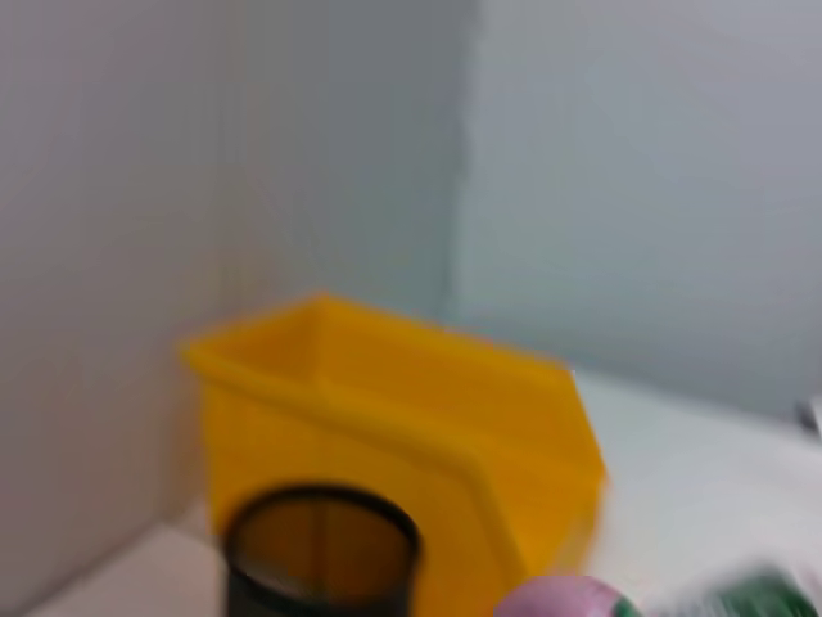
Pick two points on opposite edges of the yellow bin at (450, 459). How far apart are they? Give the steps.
Real size ≈ 26.3 cm
Opposite edges: (205, 403), (594, 522)
Size in pixels = √((594 − 205)² + (522 − 403)²) = 407 px
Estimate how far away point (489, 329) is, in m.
0.904
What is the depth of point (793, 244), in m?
0.808
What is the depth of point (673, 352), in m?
0.861
